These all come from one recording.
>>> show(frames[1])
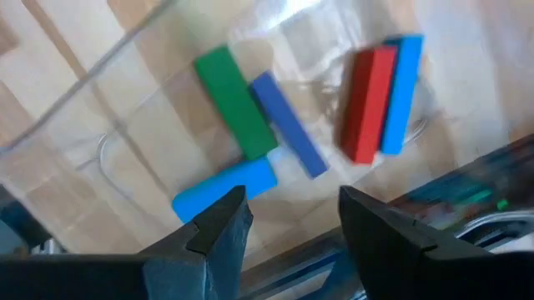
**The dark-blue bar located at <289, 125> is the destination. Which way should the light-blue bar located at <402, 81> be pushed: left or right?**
left

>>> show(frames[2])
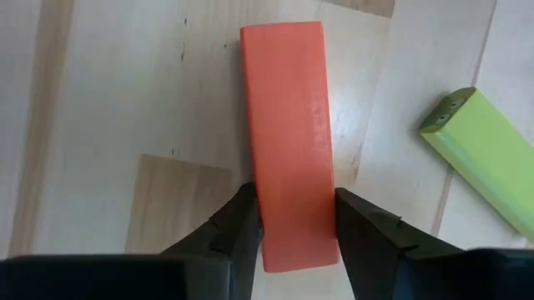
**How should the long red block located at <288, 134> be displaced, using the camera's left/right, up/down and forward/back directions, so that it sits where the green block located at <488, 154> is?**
7.7 centimetres right / 0.7 centimetres down / 0.9 centimetres forward

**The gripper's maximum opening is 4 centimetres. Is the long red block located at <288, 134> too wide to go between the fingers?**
no

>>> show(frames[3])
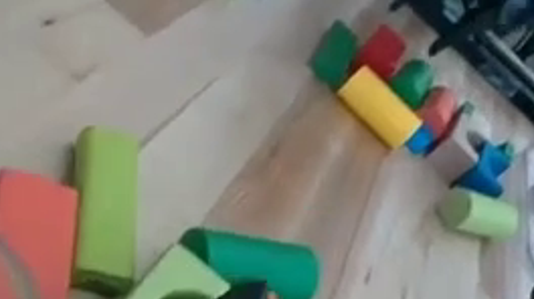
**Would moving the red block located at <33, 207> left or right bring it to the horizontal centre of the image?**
right

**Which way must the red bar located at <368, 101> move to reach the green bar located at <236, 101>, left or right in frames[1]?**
left

